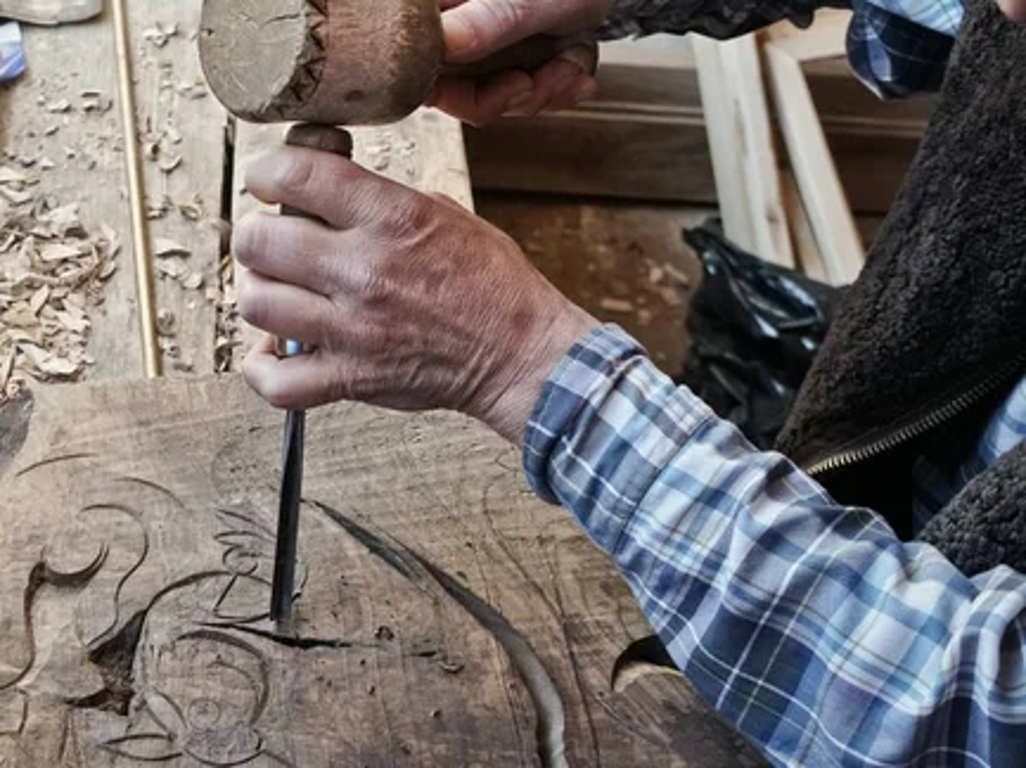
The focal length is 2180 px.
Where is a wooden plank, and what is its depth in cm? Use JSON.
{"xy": [813, 169], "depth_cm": 168.4}
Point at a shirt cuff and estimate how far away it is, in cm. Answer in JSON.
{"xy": [607, 432], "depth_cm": 98.2}
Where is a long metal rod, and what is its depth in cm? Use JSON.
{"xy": [126, 105], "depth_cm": 145.6}
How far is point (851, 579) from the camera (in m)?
0.956
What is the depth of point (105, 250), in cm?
137.9
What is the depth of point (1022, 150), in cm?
109.4
